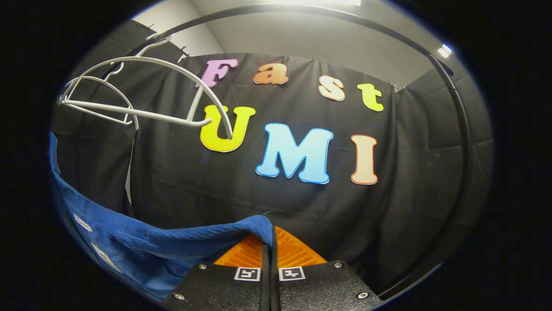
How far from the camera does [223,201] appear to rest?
665mm

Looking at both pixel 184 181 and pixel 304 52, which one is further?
pixel 304 52

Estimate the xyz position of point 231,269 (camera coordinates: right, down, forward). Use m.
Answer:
(-0.025, 0.075, 0.060)

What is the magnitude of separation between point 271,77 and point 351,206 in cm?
94.6

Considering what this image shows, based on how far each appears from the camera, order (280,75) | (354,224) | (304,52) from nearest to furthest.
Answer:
(354,224), (280,75), (304,52)

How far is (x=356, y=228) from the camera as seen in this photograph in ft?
2.085

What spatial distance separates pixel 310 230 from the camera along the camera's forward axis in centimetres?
63.3

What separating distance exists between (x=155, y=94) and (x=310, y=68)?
1.105 metres

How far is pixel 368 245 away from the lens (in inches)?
24.18

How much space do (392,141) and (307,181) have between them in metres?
0.622

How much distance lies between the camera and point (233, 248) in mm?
93

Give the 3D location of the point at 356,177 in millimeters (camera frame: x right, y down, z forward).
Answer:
(412, 127, 681)

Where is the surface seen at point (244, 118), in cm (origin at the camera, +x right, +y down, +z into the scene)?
(-16.5, -22.2, 75.5)

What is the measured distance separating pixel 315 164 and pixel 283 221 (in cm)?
34.6

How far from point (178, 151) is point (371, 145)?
1.080 m

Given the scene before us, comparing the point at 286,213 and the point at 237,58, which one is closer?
the point at 286,213

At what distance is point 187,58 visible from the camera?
835 millimetres

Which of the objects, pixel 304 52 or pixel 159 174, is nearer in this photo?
pixel 159 174

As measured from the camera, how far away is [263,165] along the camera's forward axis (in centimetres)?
69.9

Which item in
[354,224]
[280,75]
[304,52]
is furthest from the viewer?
[304,52]

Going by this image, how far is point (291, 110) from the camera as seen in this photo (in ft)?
2.490

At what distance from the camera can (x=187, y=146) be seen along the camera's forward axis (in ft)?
2.344

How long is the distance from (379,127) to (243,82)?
89.4 cm
